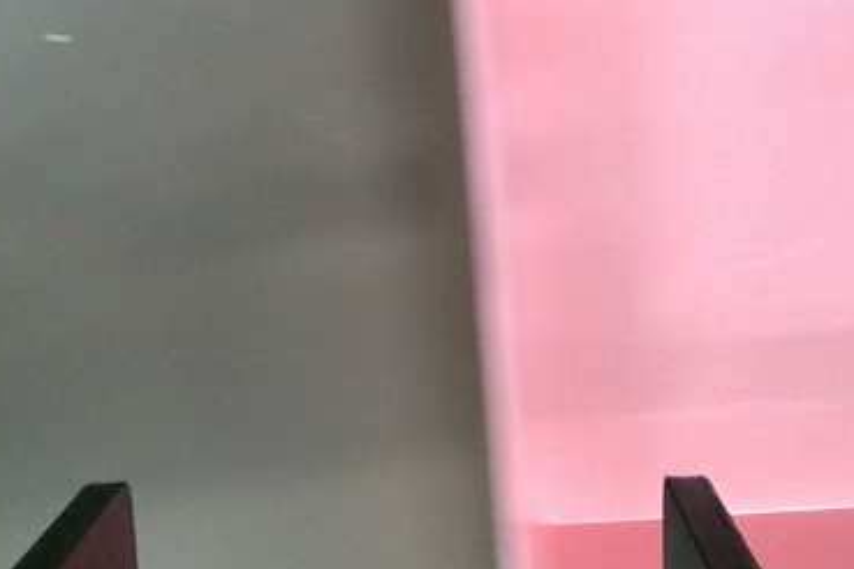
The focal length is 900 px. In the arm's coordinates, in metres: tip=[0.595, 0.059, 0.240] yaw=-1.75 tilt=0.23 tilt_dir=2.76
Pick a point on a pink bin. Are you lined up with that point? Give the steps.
Pink bin: at (832, 188)
Going straight down, the gripper lands at: (453, 120)
Offset right in the picture ≈ 0.169 m
Offset up in the picture ≈ -0.033 m
Picture right, in the arm's axes = (cos(yaw), sin(yaw)) = (cos(-1.75), sin(-1.75)) = (-0.178, -0.984)
Picture up, in the arm's axes = (-sin(yaw), cos(yaw)) = (0.984, -0.178)
Move = offset right × picture right + offset up × picture up = 0.169 × (-0.178, -0.984) + (-0.033) × (0.984, -0.178) = (-0.063, -0.160) m
Goal = tip + move = (0.595, 0.059) + (-0.063, -0.160) = (0.532, -0.101) m
Length of the move = √((-0.063)² + (-0.160)²) = 0.172 m
Lined up (within 0.02 m)? 0.172 ≥ 0.02, so no
